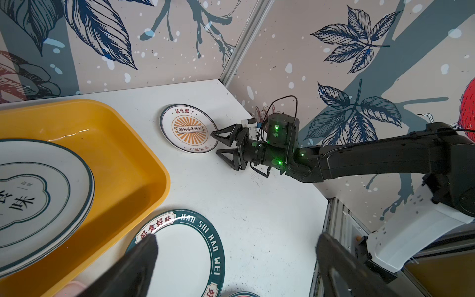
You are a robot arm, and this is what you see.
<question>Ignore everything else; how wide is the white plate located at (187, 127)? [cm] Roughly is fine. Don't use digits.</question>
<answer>Eighteen centimetres.</answer>
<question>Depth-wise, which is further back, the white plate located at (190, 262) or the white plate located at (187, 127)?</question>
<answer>The white plate located at (187, 127).</answer>
